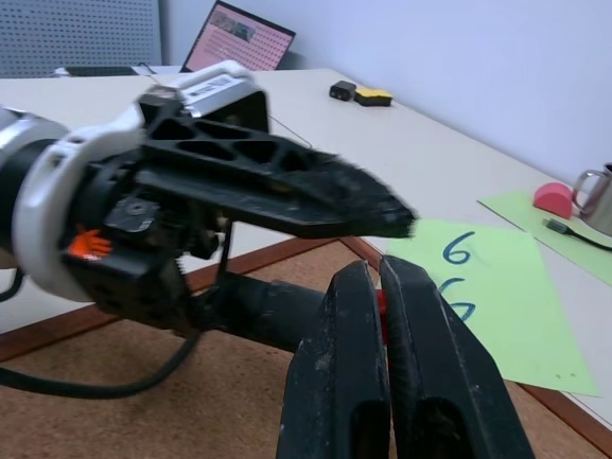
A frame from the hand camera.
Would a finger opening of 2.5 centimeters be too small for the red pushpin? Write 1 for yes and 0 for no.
1
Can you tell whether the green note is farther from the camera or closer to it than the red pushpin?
closer
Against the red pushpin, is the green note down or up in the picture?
down
